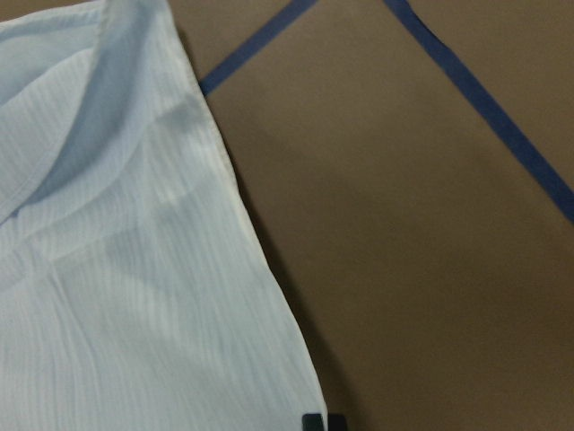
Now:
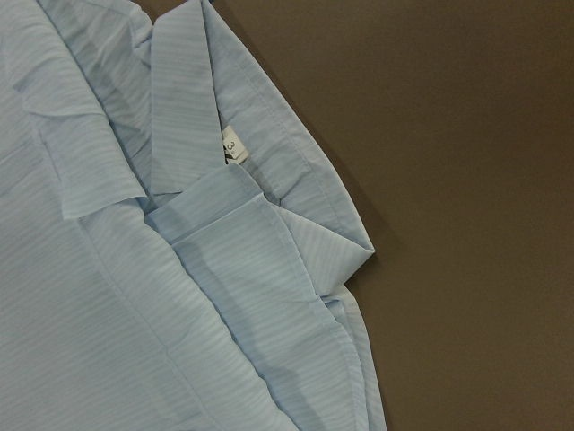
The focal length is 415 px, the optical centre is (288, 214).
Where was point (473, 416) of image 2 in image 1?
out of view
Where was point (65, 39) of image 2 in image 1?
out of view
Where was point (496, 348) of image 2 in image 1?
out of view
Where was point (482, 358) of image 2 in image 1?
out of view
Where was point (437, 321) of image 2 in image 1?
out of view
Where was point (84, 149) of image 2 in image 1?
out of view
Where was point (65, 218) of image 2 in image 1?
out of view
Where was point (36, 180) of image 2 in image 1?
out of view
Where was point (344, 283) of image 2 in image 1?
out of view
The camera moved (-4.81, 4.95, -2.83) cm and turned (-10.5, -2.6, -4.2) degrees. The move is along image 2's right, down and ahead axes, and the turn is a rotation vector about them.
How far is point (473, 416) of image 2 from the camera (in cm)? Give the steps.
In image 1: out of view, so can't triangulate
Depth: about 26.9 cm
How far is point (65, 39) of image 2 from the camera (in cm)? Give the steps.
In image 1: out of view, so can't triangulate
Depth: about 30.3 cm
